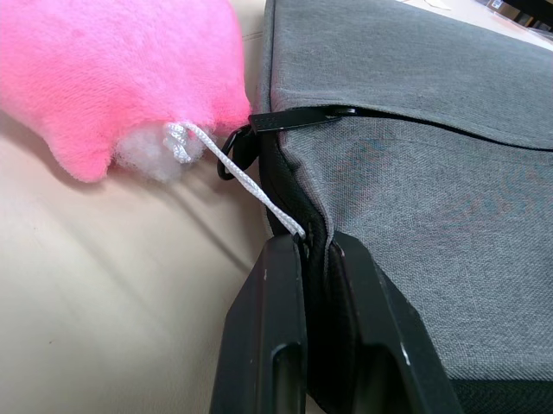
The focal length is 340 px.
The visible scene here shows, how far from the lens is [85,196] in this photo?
0.396ft

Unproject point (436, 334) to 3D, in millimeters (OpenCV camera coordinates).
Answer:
(40, 32, 84)

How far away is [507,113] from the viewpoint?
0.150 meters

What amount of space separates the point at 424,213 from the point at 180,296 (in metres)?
0.081

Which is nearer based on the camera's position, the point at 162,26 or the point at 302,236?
the point at 302,236

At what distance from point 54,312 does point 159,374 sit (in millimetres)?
35

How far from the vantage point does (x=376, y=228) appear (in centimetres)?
10.0

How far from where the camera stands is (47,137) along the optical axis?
109 mm

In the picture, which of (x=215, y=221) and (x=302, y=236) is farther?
(x=215, y=221)

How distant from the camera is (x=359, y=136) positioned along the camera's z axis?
0.119 meters

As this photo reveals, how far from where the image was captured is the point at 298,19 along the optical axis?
186mm

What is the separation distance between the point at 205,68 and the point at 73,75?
1.69 inches

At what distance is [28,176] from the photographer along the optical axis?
118 millimetres

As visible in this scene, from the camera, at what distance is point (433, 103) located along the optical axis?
0.139 metres

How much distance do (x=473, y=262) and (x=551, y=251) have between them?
0.103ft

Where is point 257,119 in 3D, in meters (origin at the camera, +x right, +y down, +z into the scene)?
(-0.006, -0.029, 0.113)

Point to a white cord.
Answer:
(246, 185)
